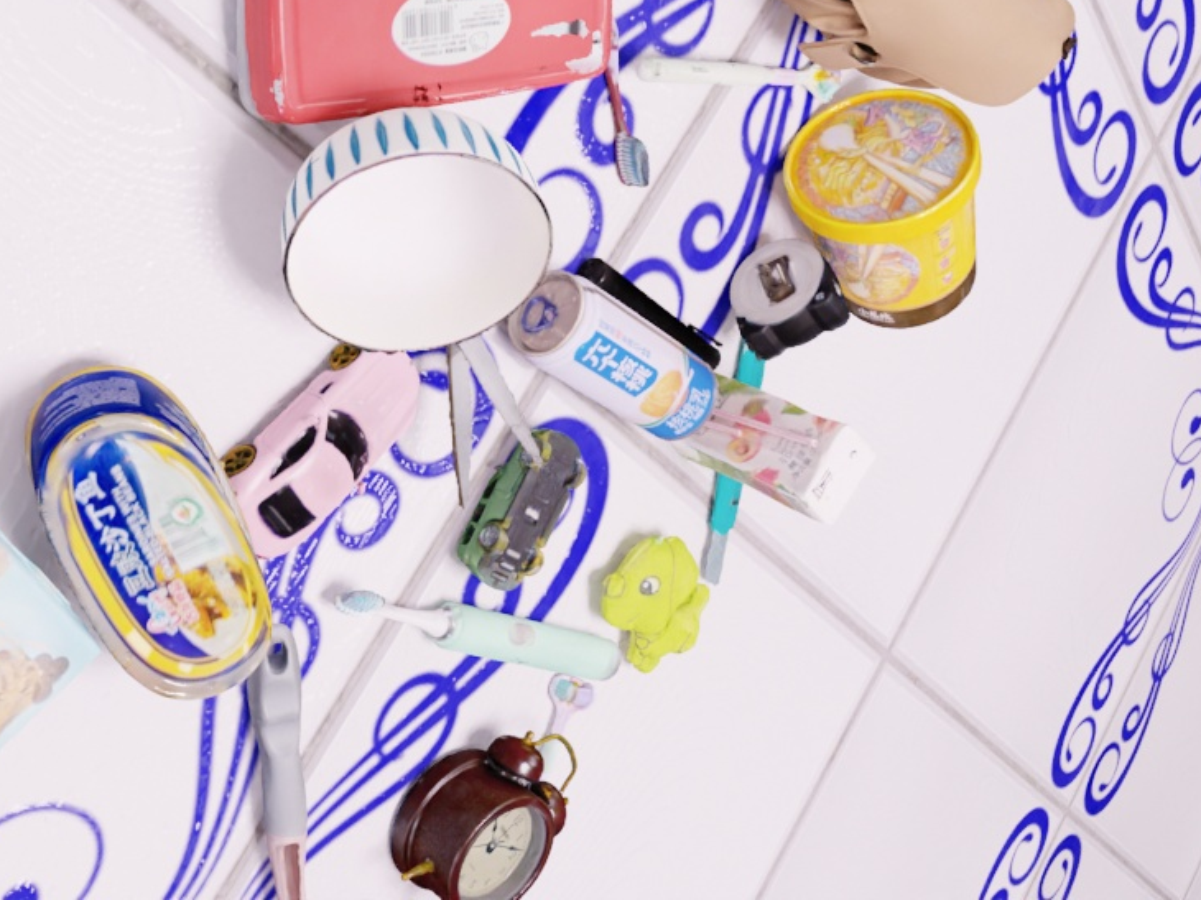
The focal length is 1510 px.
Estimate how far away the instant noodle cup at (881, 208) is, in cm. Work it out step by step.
Opposite edges: (887, 88), (887, 327)
Actual size across the line of sight ≈ 15.0 cm
Size in pixels = 327 − 88 = 239 px
Distance from the camera = focal length × actual size / size in pixels = 1510 × 15.0 / 239 = 94.8 cm
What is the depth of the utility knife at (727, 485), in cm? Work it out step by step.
Opposite edges: (753, 350), (709, 585)
Actual size across the line of sight ≈ 15.4 cm
Size in pixels = √((753 − 709)² + (585 − 350)²) = 239 px
Distance from the camera = focal length × actual size / size in pixels = 1510 × 15.4 / 239 = 97.3 cm
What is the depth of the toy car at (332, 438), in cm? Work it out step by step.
Opposite edges: (244, 522), (412, 360)
Actual size across the line of sight ≈ 11.1 cm
Size in pixels = √((412 − 244)² + (522 − 360)²) = 233 px
Distance from the camera = focal length × actual size / size in pixels = 1510 × 11.1 / 233 = 71.9 cm
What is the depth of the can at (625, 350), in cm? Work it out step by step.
Opposite edges: (535, 286), (707, 419)
Actual size across the line of sight ≈ 12.0 cm
Size in pixels = √((707 − 535)² + (419 − 286)²) = 217 px
Distance from the camera = focal length × actual size / size in pixels = 1510 × 12.0 / 217 = 83.5 cm
